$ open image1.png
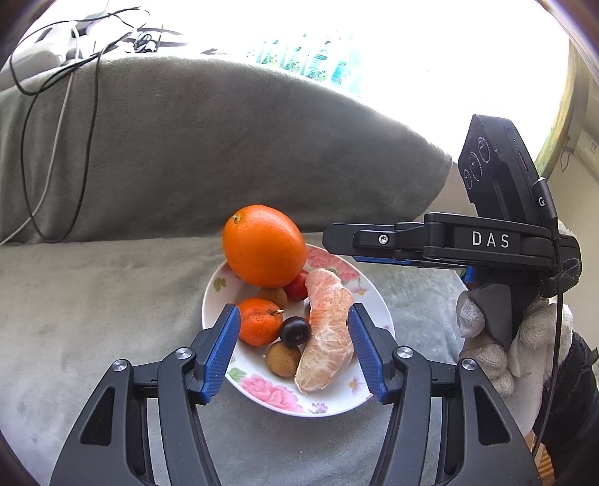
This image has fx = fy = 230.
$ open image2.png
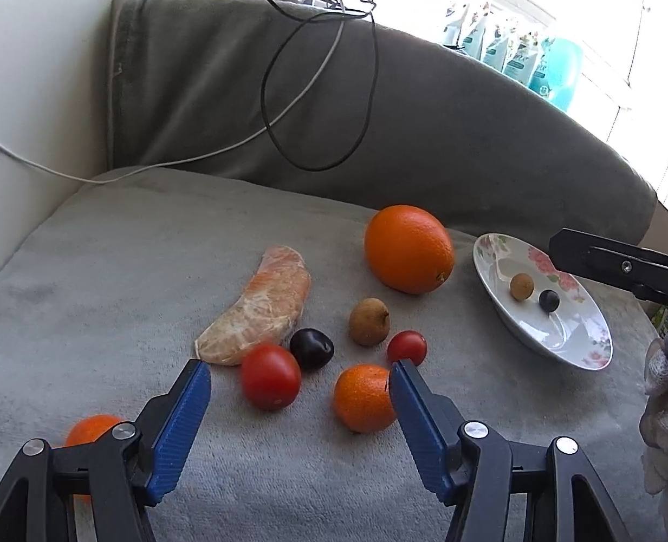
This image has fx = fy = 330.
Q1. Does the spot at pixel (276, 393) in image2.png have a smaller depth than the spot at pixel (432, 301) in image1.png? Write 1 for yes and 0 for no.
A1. 1

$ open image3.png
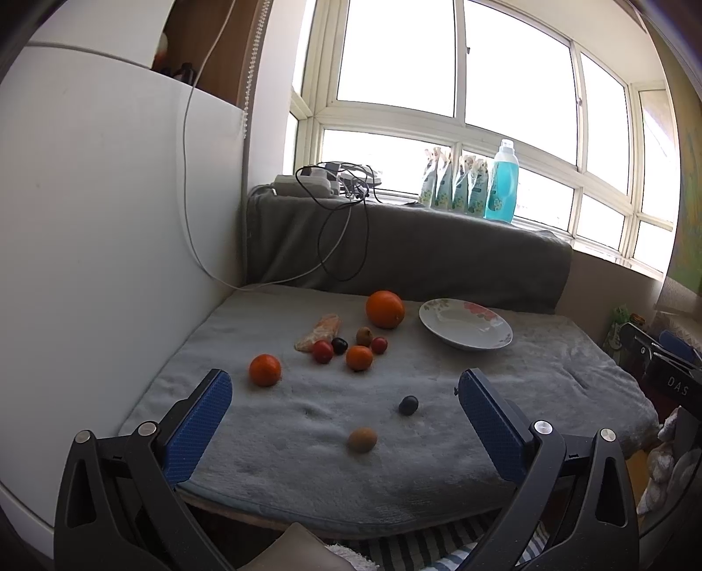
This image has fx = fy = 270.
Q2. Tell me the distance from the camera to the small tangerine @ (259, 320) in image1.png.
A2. 6.4 inches

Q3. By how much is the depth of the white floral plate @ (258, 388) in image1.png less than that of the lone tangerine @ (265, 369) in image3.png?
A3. 6.4 inches

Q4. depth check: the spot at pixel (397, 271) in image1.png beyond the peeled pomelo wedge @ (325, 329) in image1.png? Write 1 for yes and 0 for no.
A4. 1

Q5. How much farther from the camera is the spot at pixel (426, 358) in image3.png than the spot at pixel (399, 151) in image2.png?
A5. 2.1 inches

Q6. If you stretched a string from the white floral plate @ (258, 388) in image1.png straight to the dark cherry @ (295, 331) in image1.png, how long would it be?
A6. 2.0 inches

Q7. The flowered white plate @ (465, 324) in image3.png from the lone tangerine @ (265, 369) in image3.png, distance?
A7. 14.7 inches

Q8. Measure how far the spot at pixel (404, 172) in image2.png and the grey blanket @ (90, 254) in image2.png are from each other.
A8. 12.3 inches

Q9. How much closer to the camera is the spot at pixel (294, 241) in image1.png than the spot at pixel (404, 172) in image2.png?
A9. 6.7 inches

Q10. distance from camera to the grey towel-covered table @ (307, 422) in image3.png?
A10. 10.2 inches

